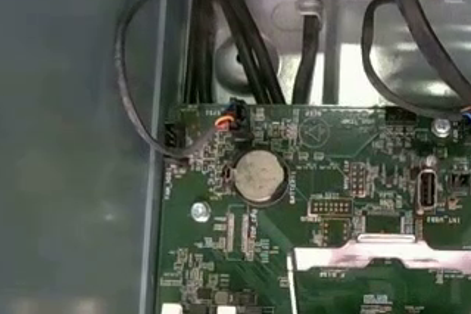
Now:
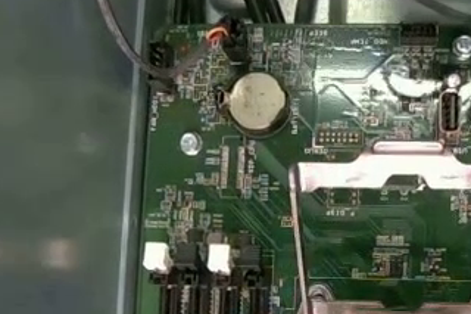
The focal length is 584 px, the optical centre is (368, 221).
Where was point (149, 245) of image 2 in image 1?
[165, 306]
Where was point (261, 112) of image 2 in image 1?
[262, 186]
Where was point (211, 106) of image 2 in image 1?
[218, 178]
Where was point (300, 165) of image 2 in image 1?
[297, 251]
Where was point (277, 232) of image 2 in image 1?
[276, 291]
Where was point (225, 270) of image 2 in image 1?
out of view
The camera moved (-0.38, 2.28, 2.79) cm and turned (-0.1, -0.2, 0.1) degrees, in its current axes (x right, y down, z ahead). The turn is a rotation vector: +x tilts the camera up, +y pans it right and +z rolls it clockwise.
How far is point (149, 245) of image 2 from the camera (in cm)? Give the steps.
Same point in image 1: (165, 306)
Lens distortion: small
Without the rotation = (165, 306) rotated by (0.1, 0.2, -0.1) degrees = (167, 305)
Shift in y = 305 - 245 = 60 px
Pixels from centre = 305 - 221 = 84 px
Depth = (focal length * move down - pixels from centre * move ahead) / shift = (584 * 2.28 - 84 * 2.79) / 60 = (1331.52 - 234.36) / 60 = 1097.16 / 60 = 18.3 cm
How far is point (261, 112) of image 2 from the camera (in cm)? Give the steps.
Same point in image 1: (262, 186)
Lens distortion: small
Without the rotation = (262, 186) rotated by (0.1, 0.2, -0.1) degrees = (264, 185)
Shift in y = 185 - 112 = 73 px
Pixels from centre = 185 - 221 = -36 px
Depth = (focal length * move down - pixels from centre * move ahead) / shift = (584 * 2.28 - (-36) * 2.79) / 73 = (1331.52 - (-100.44)) / 73 = 1431.96 / 73 = 19.6 cm
